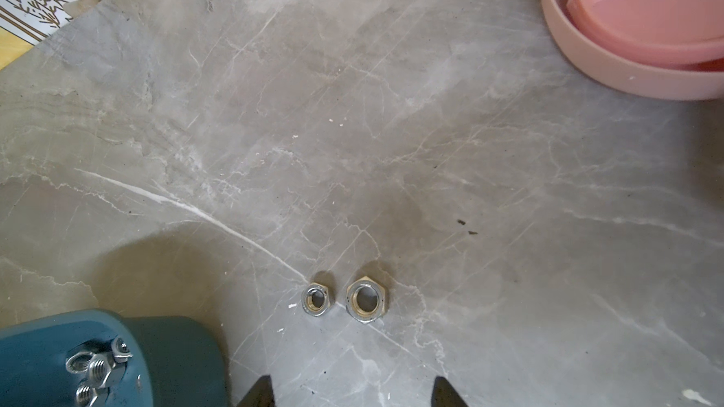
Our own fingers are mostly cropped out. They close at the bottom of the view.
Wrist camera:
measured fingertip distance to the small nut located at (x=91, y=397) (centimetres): 24.5
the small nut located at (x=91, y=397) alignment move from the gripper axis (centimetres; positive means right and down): (-20.2, 11.6)
